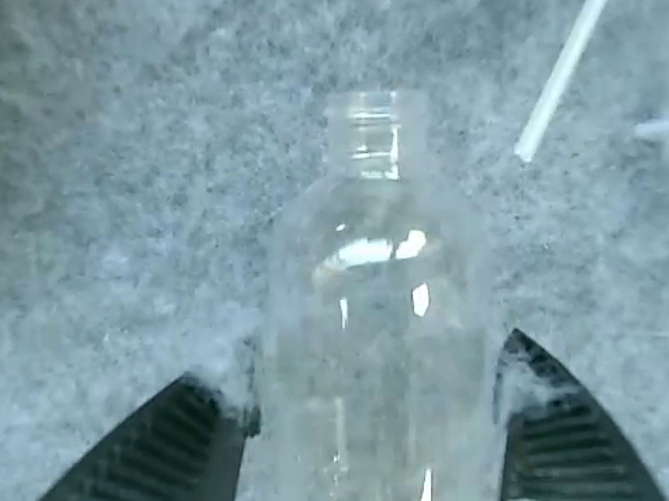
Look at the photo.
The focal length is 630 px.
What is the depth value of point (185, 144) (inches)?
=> 5.2
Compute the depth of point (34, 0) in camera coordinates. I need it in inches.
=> 4.9
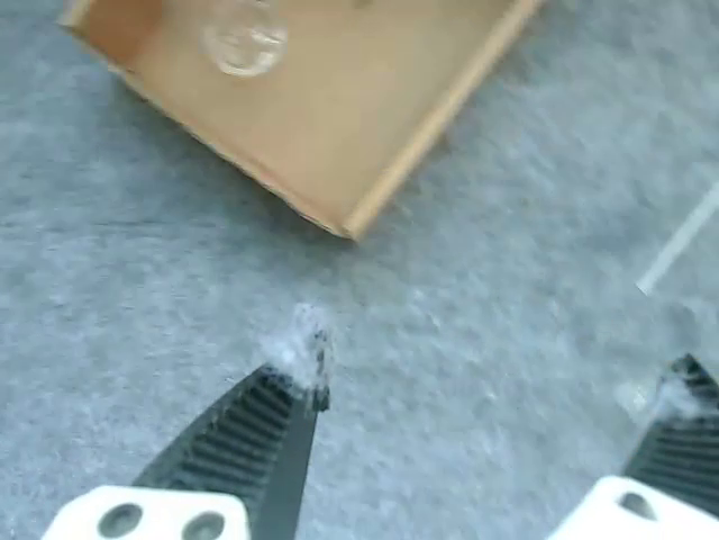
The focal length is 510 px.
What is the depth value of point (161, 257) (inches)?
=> 9.6
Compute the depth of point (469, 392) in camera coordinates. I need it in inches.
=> 8.9
